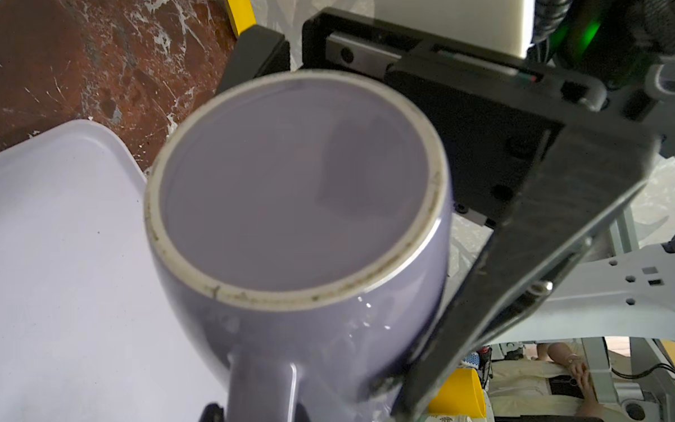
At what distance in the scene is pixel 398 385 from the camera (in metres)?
0.102

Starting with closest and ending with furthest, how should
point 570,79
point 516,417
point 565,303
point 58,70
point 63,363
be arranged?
point 570,79
point 63,363
point 58,70
point 565,303
point 516,417

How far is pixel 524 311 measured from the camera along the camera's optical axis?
0.122 metres

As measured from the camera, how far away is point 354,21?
141 mm

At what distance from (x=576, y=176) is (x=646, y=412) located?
0.882m

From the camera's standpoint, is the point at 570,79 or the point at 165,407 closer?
the point at 570,79

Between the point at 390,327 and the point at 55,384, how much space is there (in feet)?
0.731

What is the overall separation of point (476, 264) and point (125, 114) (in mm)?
298

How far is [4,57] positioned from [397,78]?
0.851ft

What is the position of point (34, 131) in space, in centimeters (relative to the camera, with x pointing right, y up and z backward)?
(-20.5, 5.1, -21.8)

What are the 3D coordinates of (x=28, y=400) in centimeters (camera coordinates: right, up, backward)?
(-17.2, -10.0, -18.0)

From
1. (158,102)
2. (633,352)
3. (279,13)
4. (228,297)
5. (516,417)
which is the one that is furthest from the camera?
(516,417)

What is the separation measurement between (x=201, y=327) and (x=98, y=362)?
0.205m

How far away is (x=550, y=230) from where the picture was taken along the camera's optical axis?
0.343 ft

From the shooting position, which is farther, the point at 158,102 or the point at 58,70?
the point at 158,102

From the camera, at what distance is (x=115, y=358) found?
0.233m

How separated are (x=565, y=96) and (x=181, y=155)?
112 millimetres

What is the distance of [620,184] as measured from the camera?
10.6 cm

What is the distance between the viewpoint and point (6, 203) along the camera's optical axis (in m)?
0.189

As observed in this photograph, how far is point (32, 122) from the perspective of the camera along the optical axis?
8.59 inches

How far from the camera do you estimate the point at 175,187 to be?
0.286 ft

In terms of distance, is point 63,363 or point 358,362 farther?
point 63,363

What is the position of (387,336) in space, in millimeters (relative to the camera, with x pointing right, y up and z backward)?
(9, -25, -84)
